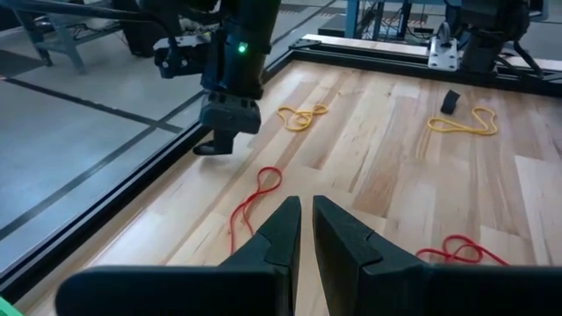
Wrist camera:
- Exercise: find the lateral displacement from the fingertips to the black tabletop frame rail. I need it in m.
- 0.236m to the left
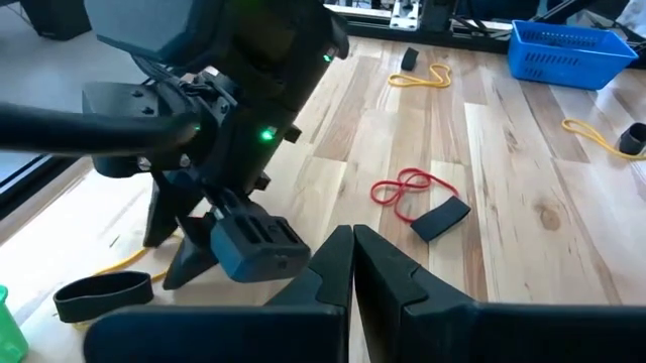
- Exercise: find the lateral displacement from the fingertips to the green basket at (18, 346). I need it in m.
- 0.196m to the left
